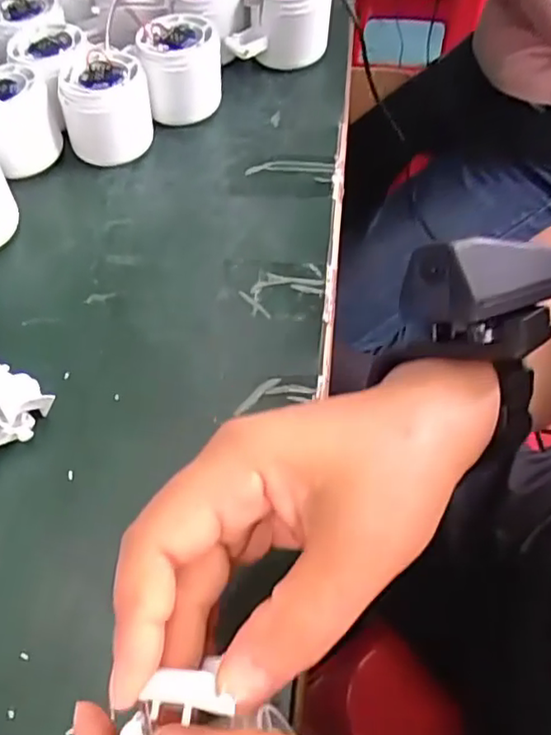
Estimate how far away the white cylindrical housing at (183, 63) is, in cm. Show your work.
Edge pixels: (178, 14), (178, 127)
True span ≈ 8.1 cm
Apparent span = 127 − 14 = 113 px
Focal length ≈ 630 px
Depth = focal length × true span / apparent span = 630 × 8.1 / 113 = 45.2 cm
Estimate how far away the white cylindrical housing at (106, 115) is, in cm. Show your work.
Edge pixels: (104, 50), (104, 168)
True span ≈ 8.1 cm
Apparent span = 168 − 50 = 118 px
Depth = focal length × true span / apparent span = 630 × 8.1 / 118 = 43.2 cm
